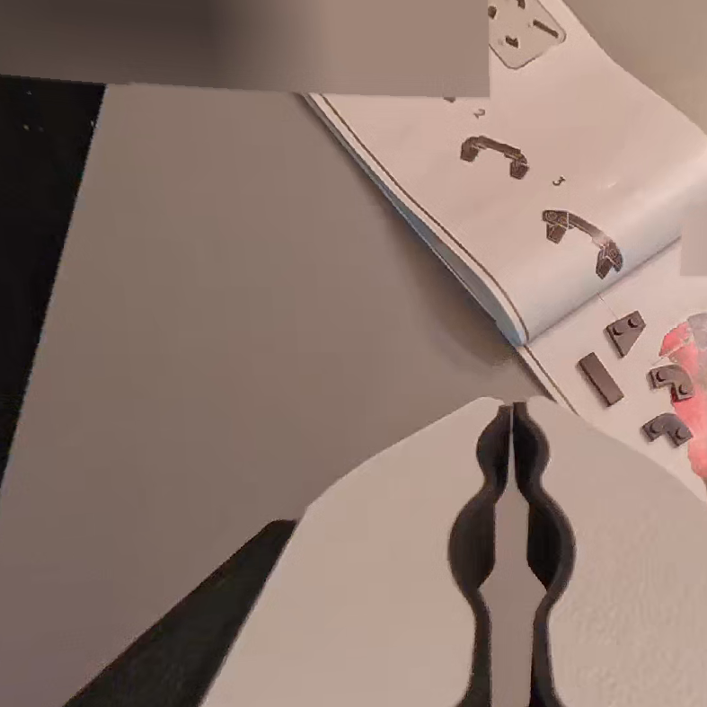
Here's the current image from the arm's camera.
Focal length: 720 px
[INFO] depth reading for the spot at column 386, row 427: 12.0 inches
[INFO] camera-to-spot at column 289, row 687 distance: 2.9 inches
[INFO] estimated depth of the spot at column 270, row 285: 13.1 inches
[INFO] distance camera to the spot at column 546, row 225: 12.0 inches
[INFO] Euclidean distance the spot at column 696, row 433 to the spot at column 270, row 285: 7.6 inches
